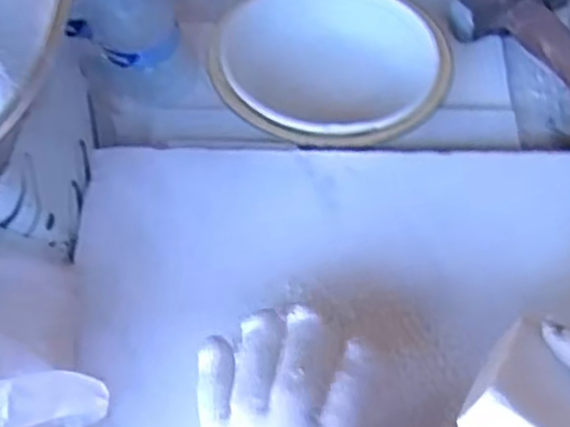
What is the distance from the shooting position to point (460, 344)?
492 mm

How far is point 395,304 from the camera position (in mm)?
500

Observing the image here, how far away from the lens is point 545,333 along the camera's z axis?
39.5 cm

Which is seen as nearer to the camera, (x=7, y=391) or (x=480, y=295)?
(x=7, y=391)

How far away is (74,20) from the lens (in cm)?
56.4

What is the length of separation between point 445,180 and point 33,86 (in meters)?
0.298

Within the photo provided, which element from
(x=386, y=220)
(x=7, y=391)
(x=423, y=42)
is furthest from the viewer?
(x=423, y=42)

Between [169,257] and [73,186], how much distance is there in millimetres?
88

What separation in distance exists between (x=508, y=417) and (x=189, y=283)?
0.248m

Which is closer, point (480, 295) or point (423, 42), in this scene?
point (480, 295)

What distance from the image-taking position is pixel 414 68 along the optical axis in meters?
0.585

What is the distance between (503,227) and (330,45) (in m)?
0.220

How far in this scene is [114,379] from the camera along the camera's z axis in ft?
1.591

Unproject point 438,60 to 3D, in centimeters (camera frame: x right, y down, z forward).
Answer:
(12.4, -12.4, 57.4)

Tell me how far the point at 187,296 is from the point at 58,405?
0.512 feet

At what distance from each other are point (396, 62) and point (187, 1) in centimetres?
22.6

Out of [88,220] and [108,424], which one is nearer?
[108,424]

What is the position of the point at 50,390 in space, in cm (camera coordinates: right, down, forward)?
(-11.5, 8.7, 36.2)

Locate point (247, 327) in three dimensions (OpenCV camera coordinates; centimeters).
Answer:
(-2.3, 6.9, 43.7)

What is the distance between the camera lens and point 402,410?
1.499 ft

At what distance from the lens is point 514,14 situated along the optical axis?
2.042ft

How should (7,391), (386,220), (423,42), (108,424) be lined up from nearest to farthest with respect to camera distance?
(7,391) < (108,424) < (386,220) < (423,42)

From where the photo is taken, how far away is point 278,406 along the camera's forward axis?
391 mm
